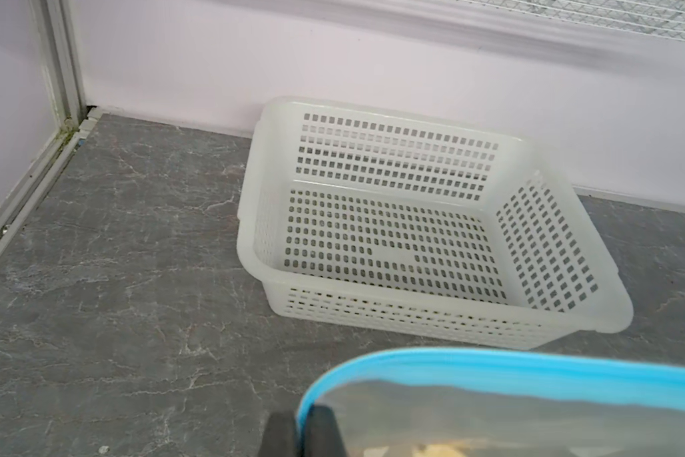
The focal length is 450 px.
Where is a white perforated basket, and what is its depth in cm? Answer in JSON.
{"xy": [404, 219], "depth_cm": 57.1}
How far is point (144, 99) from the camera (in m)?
0.673
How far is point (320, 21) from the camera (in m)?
0.586
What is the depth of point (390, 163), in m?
0.581
